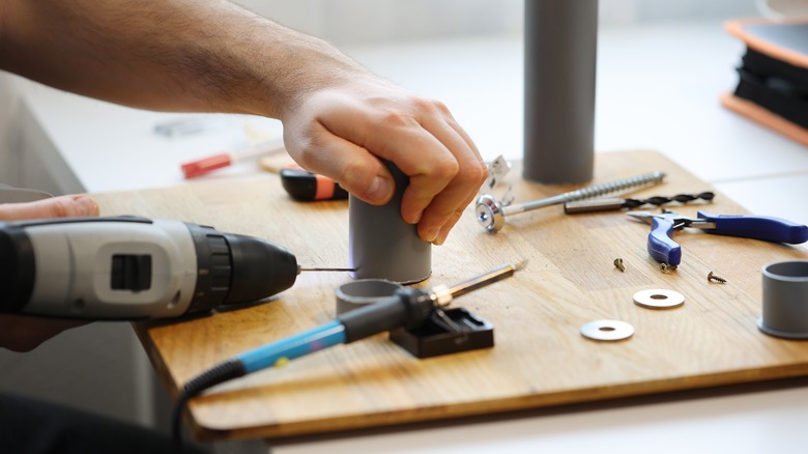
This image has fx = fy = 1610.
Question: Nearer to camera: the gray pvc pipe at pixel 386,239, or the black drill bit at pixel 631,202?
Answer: The gray pvc pipe is closer.

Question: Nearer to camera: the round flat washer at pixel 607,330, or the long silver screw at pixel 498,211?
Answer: The round flat washer is closer.

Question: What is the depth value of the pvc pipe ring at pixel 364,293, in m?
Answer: About 0.924 meters.

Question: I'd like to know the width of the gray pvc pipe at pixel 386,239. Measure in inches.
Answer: Looks like 1.7 inches.

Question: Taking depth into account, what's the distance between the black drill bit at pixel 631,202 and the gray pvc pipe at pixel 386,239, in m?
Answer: approx 0.226 meters

